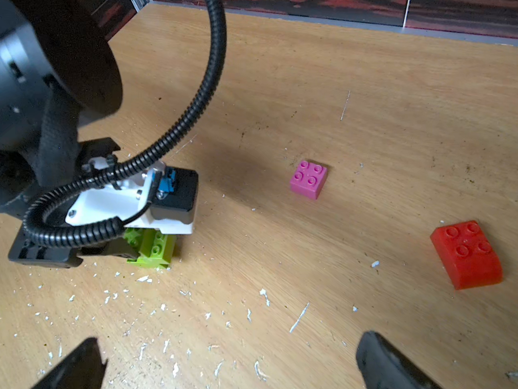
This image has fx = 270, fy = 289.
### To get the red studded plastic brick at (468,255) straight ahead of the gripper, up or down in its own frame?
down

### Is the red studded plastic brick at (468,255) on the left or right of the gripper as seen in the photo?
right

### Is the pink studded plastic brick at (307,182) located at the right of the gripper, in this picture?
yes

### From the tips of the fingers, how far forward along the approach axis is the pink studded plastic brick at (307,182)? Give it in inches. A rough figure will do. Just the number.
8

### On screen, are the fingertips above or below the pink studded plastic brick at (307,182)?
below

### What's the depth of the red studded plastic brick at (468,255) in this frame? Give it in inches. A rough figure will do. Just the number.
9

